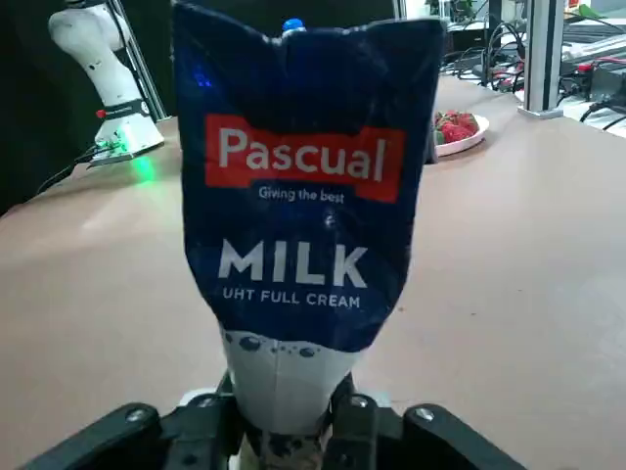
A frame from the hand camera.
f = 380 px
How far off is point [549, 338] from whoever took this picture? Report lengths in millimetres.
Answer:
It's 259 millimetres away.
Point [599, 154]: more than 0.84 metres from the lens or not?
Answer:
No.
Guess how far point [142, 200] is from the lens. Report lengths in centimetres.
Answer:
The depth is 74.2 centimetres.
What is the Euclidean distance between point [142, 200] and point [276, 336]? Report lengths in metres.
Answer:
I get 0.731 metres.
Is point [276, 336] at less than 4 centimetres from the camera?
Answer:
No.
